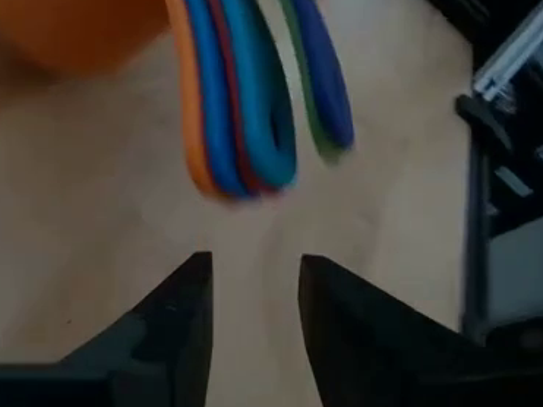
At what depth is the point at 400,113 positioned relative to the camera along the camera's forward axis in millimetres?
344

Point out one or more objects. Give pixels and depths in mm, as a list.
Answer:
- fanned handles [249,88]: 96 mm

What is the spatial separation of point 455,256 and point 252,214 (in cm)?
14.9

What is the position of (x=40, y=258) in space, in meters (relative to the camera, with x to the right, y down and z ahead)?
(-0.064, 0.015, 0.125)

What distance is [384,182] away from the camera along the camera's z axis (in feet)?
0.904

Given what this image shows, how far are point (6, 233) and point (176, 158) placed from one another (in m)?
0.072

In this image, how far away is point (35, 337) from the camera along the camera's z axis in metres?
0.114

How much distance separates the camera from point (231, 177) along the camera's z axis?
0.098m

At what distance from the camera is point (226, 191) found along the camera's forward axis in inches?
3.91

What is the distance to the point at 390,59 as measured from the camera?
0.392 m

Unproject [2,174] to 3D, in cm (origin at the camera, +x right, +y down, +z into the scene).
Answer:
(-7.8, -0.8, 12.9)

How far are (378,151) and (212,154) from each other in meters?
0.210

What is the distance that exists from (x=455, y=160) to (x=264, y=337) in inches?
10.12

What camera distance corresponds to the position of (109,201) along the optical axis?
14.9 centimetres

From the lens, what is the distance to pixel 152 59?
19.9 centimetres

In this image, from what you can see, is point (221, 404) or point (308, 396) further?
point (308, 396)

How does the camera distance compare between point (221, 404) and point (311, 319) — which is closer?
point (311, 319)

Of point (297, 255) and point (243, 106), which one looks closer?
point (243, 106)
